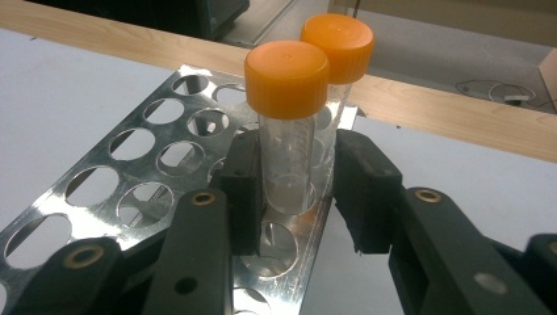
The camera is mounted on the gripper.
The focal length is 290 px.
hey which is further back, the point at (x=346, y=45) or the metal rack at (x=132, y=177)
The metal rack at (x=132, y=177).
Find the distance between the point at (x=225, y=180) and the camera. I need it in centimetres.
Estimated at 7.3 centimetres.
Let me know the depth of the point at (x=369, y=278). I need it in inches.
Roughly 6.3 inches.
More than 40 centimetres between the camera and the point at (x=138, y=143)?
No.
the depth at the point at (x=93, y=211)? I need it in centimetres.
The camera is 10.0 centimetres from the point at (x=93, y=211).
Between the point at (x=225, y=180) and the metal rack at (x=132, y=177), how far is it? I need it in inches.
My estimate is 2.3 inches.
